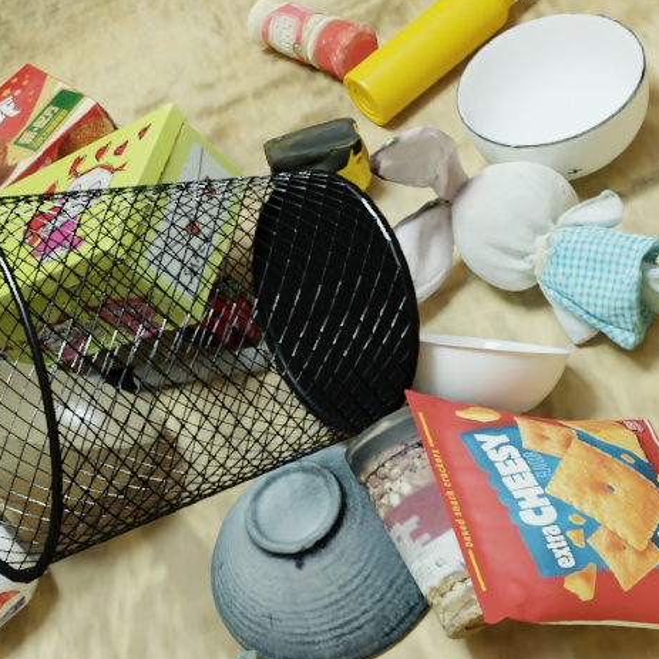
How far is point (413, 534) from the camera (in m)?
0.62
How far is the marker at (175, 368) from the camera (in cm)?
83.8
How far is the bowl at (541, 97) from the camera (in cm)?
80.5
